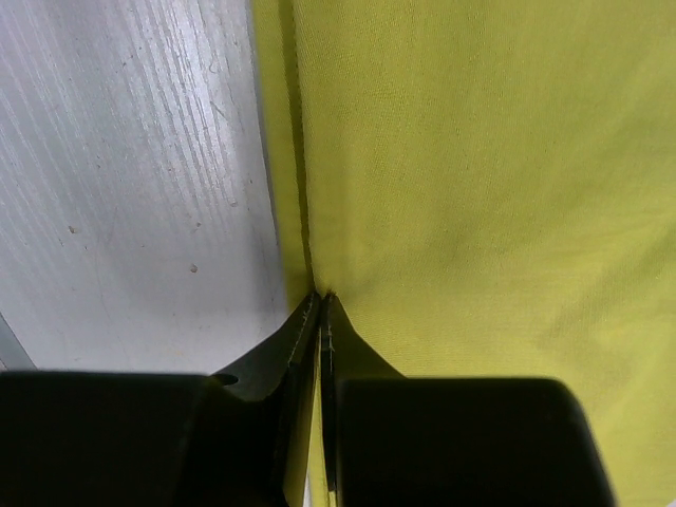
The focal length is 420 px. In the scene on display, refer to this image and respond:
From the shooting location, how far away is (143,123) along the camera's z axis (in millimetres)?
113

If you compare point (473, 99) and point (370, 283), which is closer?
point (473, 99)

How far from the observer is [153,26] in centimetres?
10.0

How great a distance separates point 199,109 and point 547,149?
4.12 inches

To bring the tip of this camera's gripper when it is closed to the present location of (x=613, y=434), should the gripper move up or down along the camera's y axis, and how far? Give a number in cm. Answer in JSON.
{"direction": "down", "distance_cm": 6.8}

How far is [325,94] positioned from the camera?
11.2cm

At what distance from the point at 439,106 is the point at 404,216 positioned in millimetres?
35

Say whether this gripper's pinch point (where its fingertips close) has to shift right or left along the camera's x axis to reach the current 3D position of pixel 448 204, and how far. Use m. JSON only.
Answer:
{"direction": "right", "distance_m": 0.042}

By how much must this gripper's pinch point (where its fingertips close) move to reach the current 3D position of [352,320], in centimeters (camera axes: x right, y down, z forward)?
(1.2, 0.7, 0.9)

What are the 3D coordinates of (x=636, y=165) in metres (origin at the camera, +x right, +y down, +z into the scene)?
(0.098, -0.031, 0.134)

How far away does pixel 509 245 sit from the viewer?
147 millimetres

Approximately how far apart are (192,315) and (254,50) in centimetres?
9.2

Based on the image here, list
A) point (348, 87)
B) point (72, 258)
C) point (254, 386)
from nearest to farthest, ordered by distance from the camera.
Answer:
point (254, 386)
point (348, 87)
point (72, 258)

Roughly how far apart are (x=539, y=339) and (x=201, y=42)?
0.165 m

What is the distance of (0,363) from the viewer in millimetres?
154

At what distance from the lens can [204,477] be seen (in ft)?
0.114

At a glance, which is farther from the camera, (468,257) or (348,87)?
(468,257)

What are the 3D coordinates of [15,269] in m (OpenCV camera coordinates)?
(-0.106, 0.003, 0.134)

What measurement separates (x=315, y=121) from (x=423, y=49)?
0.112 feet

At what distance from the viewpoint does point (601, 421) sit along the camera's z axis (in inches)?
7.58

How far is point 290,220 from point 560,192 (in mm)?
90

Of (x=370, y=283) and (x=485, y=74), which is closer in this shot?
(x=485, y=74)

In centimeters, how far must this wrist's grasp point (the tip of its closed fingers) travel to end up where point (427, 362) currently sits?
5.9

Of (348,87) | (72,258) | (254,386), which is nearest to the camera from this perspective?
(254,386)

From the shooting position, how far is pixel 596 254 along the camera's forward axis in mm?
153

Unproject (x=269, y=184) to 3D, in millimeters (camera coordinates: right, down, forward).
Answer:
(-21, -23, 125)

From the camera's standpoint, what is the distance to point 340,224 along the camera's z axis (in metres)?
0.134
